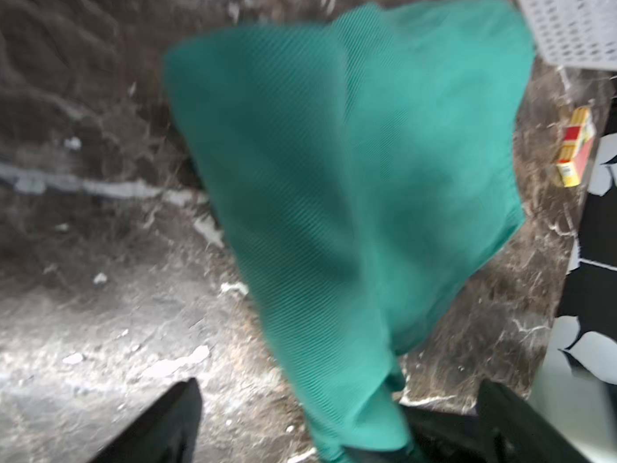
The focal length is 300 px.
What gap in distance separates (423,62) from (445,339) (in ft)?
0.85

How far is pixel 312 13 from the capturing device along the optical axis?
0.18 meters

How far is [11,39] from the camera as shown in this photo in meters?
0.12

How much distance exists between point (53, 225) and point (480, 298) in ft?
1.26

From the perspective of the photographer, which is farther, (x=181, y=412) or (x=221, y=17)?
(x=221, y=17)

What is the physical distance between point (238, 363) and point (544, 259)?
1.648 feet

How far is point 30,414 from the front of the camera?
140 mm

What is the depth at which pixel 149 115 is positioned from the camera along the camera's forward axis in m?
0.14

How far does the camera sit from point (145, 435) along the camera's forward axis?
78 millimetres

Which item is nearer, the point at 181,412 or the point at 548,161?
the point at 181,412

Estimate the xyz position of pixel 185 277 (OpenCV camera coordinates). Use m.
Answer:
(-0.062, 0.022, 0.162)

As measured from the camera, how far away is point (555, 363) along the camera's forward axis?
55.2cm

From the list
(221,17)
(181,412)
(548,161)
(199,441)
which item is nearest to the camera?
(181,412)

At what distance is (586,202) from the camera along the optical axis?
22.04 inches

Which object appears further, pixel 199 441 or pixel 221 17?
pixel 199 441

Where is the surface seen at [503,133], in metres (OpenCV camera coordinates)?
(0.178, -0.083, 0.248)

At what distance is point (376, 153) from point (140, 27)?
12.9cm

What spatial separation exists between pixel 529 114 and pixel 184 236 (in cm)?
41.8

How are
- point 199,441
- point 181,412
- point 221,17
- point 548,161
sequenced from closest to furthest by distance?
point 181,412, point 221,17, point 199,441, point 548,161

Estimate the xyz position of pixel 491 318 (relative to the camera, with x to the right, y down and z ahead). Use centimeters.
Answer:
(24.3, 10.8, 36.5)

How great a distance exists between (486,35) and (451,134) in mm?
72

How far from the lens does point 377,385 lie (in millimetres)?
139

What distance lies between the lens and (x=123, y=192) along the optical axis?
0.474ft
